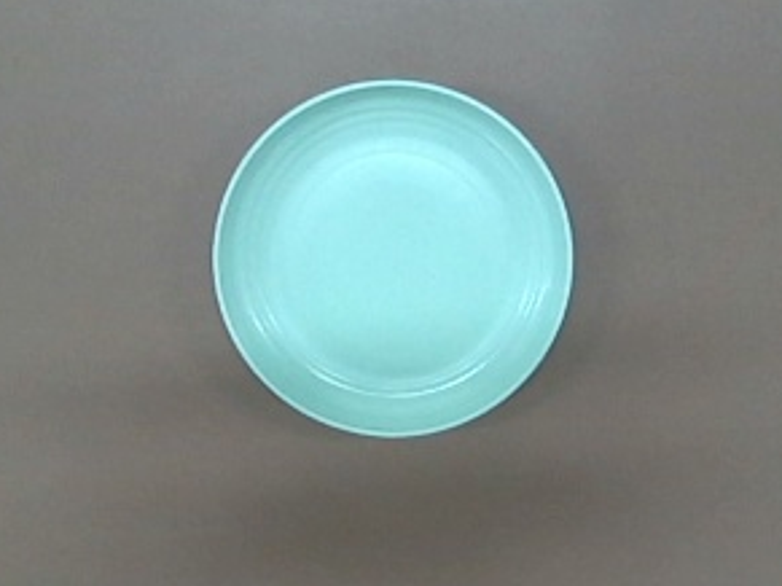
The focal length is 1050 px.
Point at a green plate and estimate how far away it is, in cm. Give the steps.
Position in the image: (396, 235)
Edges: (216, 259), (571, 259)
Span in pixels = 571 - 216 = 355 px
Real span ≈ 19.4 cm
Distance from the camera = focal length * real span / span in pixels = 1050 * 19.4 / 355 = 57.4 cm
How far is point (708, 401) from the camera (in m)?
0.613
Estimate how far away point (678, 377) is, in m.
0.610
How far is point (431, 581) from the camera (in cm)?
63.7
